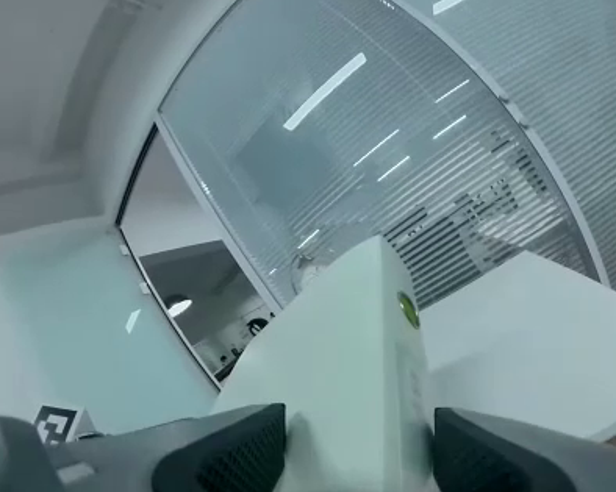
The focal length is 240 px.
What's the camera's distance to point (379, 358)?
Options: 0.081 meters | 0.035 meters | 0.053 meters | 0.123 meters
0.081 meters
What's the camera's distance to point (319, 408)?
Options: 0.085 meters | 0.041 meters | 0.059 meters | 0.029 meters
0.085 meters
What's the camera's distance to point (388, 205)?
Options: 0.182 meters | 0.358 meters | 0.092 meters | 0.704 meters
0.704 meters
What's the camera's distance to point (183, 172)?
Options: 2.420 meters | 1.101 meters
1.101 meters
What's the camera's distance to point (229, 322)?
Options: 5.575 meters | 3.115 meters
3.115 meters
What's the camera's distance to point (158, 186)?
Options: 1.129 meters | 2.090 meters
2.090 meters
